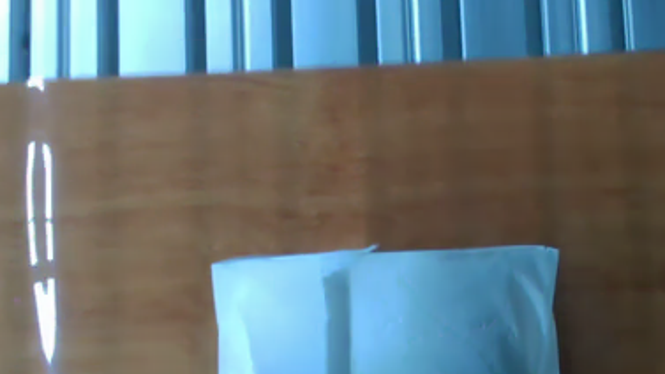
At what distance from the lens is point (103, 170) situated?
0.371 m

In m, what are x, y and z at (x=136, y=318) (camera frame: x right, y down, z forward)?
(-0.086, 0.058, 0.363)

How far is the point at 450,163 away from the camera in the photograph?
362 mm

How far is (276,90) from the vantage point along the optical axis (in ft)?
1.215

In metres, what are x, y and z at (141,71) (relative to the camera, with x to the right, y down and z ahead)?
(-0.087, -0.053, 0.378)

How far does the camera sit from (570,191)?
358mm

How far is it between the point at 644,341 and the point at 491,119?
0.122 metres

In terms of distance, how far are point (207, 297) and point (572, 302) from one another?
0.164 metres

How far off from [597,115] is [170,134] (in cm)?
19.6

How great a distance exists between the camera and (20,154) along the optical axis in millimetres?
374

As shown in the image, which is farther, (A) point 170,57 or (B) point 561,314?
(A) point 170,57

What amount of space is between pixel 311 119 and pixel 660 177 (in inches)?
6.43

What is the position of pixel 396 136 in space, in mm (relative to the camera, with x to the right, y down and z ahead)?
(29, -23, 365)

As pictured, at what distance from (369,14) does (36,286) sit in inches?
7.62

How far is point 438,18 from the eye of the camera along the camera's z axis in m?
0.374

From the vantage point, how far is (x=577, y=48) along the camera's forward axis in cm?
36.8

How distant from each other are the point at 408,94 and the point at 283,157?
6.5cm

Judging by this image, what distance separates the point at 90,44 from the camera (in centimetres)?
38.2

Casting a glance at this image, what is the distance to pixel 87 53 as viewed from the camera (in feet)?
1.250

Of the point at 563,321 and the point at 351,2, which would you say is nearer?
the point at 563,321
